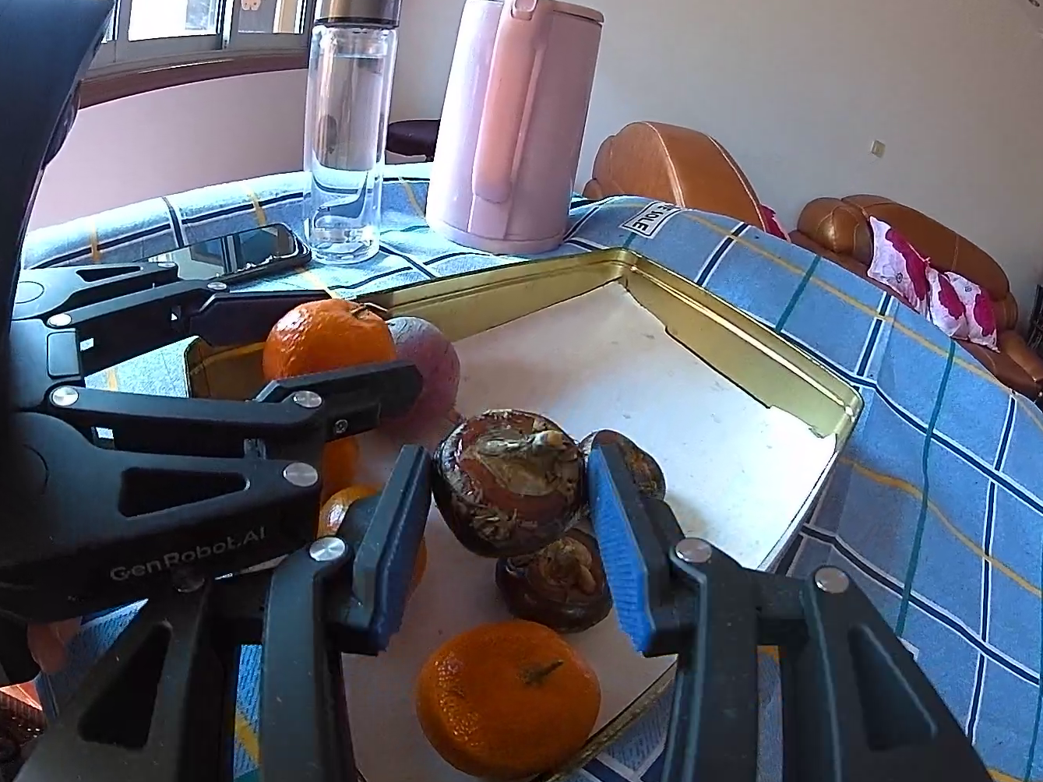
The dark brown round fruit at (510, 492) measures 4 centimetres across.
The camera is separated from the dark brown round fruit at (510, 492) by 11 centimetres.
